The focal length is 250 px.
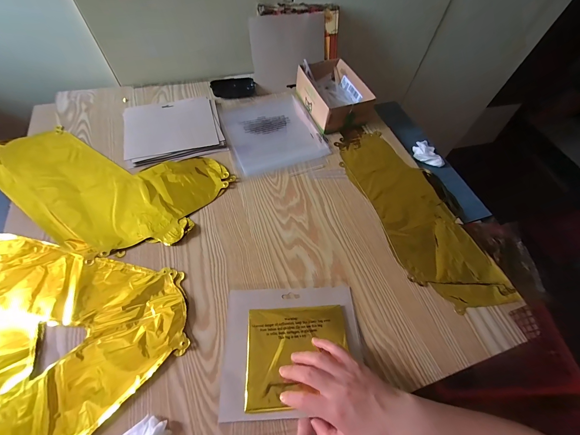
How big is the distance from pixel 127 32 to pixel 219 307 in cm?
67.5

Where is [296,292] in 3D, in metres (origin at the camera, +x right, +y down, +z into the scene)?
(0.011, 0.121, 0.409)

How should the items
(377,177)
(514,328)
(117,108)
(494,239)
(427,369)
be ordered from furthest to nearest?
(494,239)
(117,108)
(377,177)
(514,328)
(427,369)

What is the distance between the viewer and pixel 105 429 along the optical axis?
308 millimetres

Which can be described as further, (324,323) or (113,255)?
(113,255)

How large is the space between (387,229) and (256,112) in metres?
0.434

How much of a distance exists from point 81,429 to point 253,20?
0.802m

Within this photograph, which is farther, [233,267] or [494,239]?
[494,239]

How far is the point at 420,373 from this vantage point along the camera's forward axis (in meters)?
0.358

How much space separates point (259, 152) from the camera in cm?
57.9

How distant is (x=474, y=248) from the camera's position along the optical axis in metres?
0.473

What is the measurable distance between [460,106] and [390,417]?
1424mm

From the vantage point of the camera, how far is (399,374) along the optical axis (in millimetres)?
356

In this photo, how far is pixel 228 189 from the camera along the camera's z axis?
511 mm

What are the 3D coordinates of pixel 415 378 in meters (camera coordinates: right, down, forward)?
(0.176, 0.226, 0.355)

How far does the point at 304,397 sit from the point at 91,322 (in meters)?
0.317

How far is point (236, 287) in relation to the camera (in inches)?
16.11

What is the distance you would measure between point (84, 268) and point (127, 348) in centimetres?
15.5

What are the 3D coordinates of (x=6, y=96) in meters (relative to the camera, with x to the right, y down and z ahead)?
(-0.891, -0.379, 0.793)

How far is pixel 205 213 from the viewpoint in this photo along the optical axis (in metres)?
0.478

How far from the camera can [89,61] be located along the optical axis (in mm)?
878

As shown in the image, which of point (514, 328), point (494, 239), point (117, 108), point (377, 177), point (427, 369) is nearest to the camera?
point (427, 369)

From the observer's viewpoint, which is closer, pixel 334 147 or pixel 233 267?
pixel 233 267
